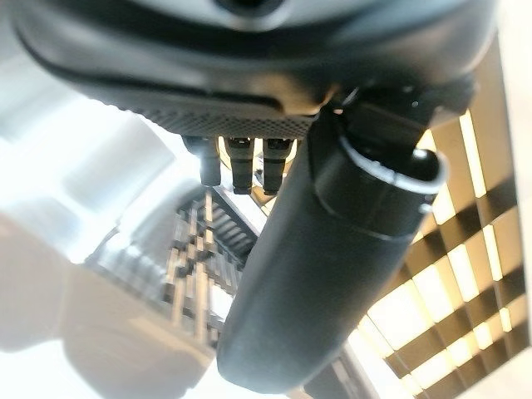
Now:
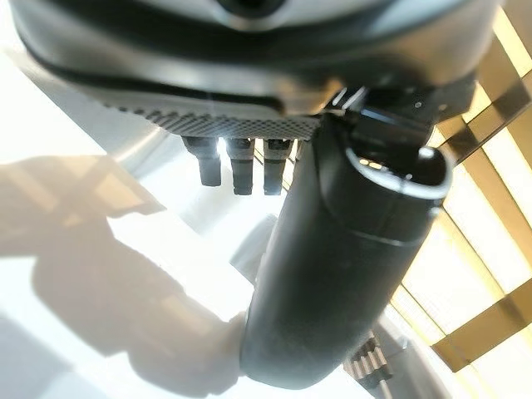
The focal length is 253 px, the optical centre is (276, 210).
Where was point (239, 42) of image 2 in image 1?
on the gripper
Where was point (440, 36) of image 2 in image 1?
on the gripper
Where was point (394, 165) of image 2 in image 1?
on the gripper
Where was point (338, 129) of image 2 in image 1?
on the gripper
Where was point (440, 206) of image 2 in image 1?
on the gripper
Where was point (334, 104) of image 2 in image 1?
on the gripper
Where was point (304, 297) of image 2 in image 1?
on the gripper
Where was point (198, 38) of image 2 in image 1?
on the gripper
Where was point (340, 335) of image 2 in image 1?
on the gripper
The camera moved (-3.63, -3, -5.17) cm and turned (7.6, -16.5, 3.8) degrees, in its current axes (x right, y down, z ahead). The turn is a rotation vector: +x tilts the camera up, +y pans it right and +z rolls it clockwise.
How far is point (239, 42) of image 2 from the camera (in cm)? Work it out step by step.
Same point in image 1: it moves with the camera, so can't triangulate
Depth by eye ≈ 4.1 cm
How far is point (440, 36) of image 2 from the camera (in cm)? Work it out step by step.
Same point in image 1: it moves with the camera, so can't triangulate
Depth by eye ≈ 4.1 cm
